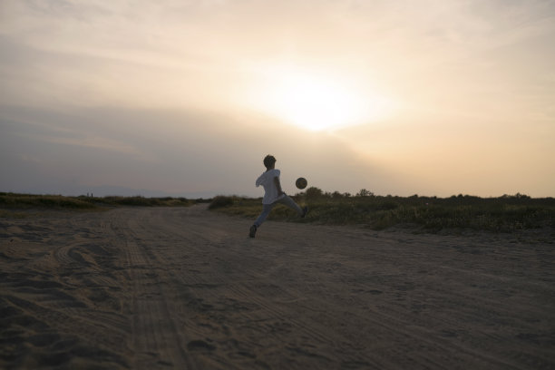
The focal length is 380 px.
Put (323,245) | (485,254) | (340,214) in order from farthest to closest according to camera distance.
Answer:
(340,214), (323,245), (485,254)

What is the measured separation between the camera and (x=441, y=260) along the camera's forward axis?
572 centimetres

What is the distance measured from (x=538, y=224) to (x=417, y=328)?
24.6ft

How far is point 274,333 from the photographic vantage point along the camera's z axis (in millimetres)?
2730

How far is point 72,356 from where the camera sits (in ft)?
7.47

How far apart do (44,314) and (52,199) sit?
25.6 m

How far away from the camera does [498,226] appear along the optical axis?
880 centimetres

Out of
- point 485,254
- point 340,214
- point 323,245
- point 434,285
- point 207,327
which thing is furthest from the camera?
point 340,214

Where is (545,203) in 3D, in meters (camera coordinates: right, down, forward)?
(11.72, 0.81, 16.50)

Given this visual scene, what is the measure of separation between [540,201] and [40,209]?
89.8ft

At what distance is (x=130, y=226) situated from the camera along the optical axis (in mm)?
12047

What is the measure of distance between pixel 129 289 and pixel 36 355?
167 cm

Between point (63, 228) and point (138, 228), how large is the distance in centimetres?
205

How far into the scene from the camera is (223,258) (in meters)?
5.91

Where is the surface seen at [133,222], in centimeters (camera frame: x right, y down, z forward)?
(-525, 138, 1378)

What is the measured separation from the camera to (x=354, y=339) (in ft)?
8.63

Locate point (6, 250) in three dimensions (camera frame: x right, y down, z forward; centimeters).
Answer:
(-410, 100, 571)

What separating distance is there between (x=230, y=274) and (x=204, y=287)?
0.73m

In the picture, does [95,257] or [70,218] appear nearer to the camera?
[95,257]

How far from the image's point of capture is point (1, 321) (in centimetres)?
279

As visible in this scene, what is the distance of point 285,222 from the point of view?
1495 centimetres

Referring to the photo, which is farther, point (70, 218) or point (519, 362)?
point (70, 218)

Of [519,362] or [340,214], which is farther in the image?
[340,214]
